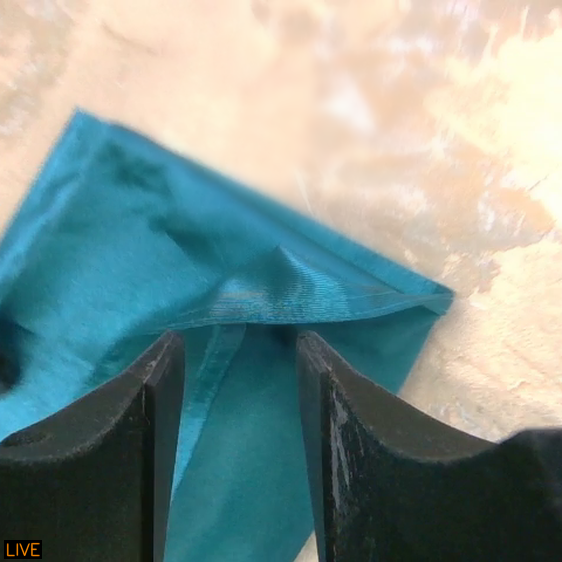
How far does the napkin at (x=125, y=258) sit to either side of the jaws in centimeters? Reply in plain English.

The TCP must translate sideways to align with the napkin at (x=125, y=258), by 4.9 cm left.

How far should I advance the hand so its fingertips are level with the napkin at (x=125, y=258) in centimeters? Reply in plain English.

The forward offset of the napkin at (x=125, y=258) from the gripper's fingertips along the gripper's pointing direction is 6.4 cm.

